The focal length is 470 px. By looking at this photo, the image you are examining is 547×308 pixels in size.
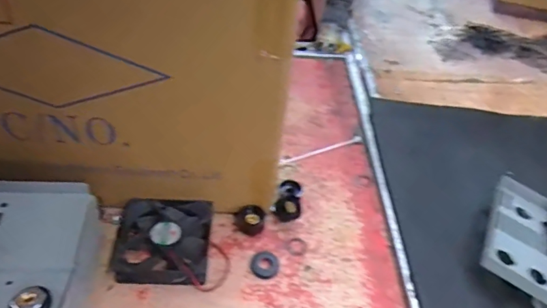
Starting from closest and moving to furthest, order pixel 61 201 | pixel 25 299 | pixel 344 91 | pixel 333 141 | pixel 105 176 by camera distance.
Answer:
pixel 25 299
pixel 61 201
pixel 105 176
pixel 333 141
pixel 344 91

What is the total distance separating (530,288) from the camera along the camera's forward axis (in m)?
0.47

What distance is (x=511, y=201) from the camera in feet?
1.84

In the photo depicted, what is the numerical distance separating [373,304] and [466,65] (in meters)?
0.52

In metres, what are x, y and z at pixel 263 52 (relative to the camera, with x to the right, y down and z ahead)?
(-0.008, -0.084, 0.389)

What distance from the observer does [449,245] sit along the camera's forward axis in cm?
53.3

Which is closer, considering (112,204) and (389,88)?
(112,204)

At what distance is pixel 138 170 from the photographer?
1.649 feet

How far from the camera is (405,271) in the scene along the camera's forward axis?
1.642 feet

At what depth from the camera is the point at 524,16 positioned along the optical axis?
999 mm

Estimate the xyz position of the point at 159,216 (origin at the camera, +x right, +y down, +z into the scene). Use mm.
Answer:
(-127, 69, 524)

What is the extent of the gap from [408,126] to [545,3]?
1.879ft

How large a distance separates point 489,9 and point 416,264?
73.0 centimetres

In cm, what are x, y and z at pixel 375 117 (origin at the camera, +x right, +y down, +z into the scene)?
(14.8, -5.3, 68.4)

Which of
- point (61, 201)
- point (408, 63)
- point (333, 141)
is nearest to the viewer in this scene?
point (61, 201)

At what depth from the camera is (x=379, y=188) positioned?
585mm

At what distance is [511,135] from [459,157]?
10.7cm

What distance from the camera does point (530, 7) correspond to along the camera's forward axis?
3.277ft

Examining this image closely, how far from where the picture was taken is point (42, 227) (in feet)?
1.42

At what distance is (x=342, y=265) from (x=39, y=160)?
0.34 meters

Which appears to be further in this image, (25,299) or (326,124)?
(326,124)

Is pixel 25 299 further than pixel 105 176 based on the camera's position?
No

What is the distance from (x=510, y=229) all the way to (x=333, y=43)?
41.0 centimetres
